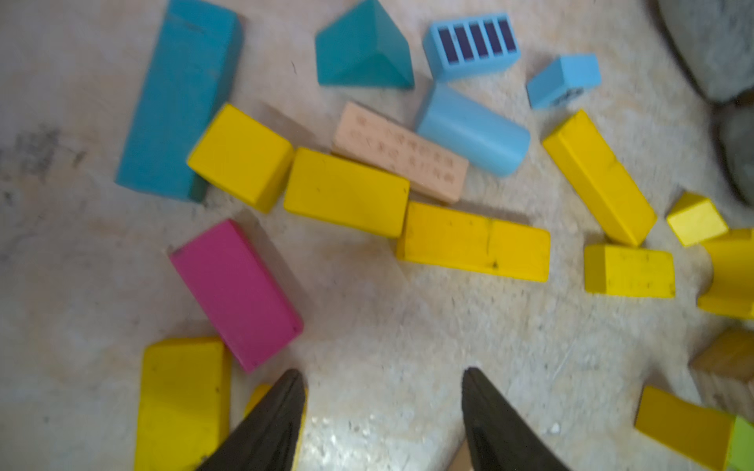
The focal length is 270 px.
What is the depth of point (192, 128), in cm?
11.9
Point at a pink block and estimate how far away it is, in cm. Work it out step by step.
Location: (218, 263)
Endpoints: (199, 235), (277, 352)
Size in the image = sqrt((277 - 199)**2 + (352 - 235)**2) = 141 px
True size ~ 5.9 cm
Depth = focal length * true size / size in the image = 270 * 5.9 / 141 = 11.3 cm
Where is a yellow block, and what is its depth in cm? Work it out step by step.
Location: (579, 151)
Endpoints: (561, 124), (643, 240)
Size in the image = sqrt((643 - 561)**2 + (240 - 124)**2) = 142 px
True size ~ 9.3 cm
Depth = focal length * true size / size in the image = 270 * 9.3 / 142 = 17.7 cm
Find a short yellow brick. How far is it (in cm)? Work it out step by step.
Location: (242, 157)
Endpoints: (225, 191), (265, 127)
Size in the image = sqrt((265 - 225)**2 + (191 - 127)**2) = 75 px
True size ~ 3.0 cm
Depth = focal length * true size / size in the image = 270 * 3.0 / 75 = 10.8 cm
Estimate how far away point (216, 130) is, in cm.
10.8
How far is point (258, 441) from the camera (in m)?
0.064
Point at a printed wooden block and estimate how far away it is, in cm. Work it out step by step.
Location: (373, 141)
Endpoints: (338, 125), (463, 183)
Size in the image = sqrt((463 - 338)**2 + (183 - 125)**2) = 138 px
True size ~ 7.4 cm
Depth = focal length * true size / size in the image = 270 * 7.4 / 138 = 14.5 cm
